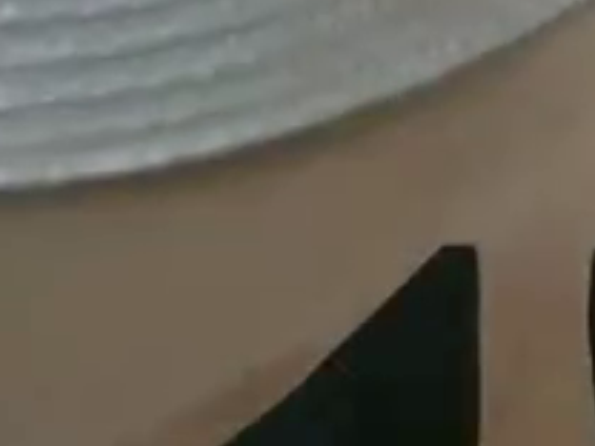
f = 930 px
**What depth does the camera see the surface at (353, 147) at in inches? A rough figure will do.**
Approximately 6 inches

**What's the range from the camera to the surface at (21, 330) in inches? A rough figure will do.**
Approximately 6 inches

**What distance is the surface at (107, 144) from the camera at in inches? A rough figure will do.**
Approximately 6 inches

